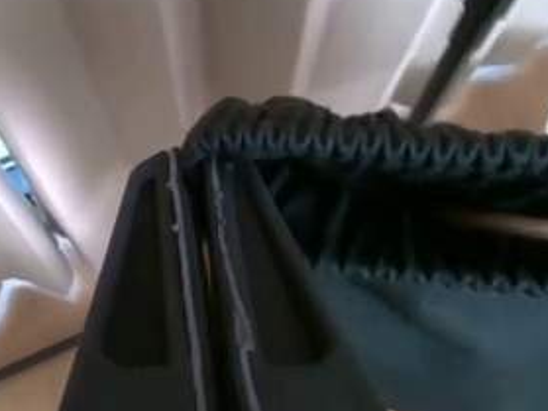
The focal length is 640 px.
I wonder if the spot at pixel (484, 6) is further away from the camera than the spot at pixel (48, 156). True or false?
False
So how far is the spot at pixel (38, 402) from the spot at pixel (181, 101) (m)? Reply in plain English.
Straight-line distance, the spot at pixel (38, 402) to the spot at pixel (181, 101): 0.663 metres.
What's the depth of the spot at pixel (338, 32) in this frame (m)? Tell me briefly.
The spot at pixel (338, 32) sits 1.033 metres from the camera.
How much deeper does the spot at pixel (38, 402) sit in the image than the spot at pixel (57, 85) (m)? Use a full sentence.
Taking the spot at pixel (57, 85) as the reference, the spot at pixel (38, 402) is farther away by 0.396 metres.
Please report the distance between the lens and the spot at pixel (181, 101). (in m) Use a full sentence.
The spot at pixel (181, 101) is at a depth of 0.835 metres.
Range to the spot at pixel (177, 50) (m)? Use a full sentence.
The photo places the spot at pixel (177, 50) at a depth of 0.756 metres.
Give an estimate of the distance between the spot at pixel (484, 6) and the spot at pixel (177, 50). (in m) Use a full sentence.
The spot at pixel (484, 6) and the spot at pixel (177, 50) are 0.350 metres apart.
